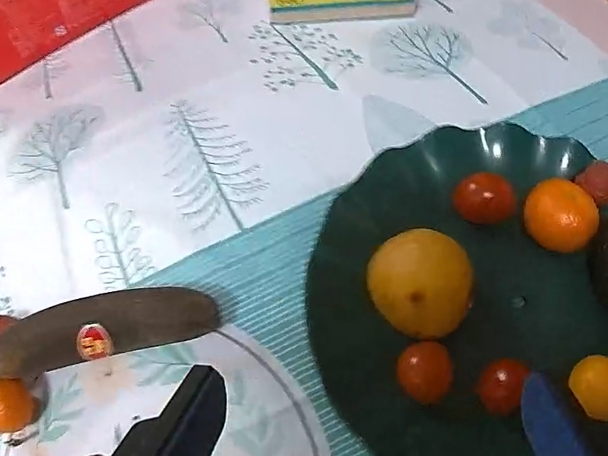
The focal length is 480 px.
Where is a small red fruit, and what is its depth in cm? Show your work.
Location: (498, 388)
Edges: (492, 413), (509, 358)
Size in the image = √((509 - 492)² + (413 - 358)²) = 58 px
True size ≈ 2.8 cm
Depth = focal length × true size / size in the image = 480 × 2.8 / 58 = 23.2 cm
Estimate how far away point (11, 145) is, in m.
0.332
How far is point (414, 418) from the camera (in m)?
0.221
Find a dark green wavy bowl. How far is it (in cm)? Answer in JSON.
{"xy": [537, 311], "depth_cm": 25.8}
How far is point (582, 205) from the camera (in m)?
0.258
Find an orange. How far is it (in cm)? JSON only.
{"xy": [559, 211], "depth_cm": 25.8}
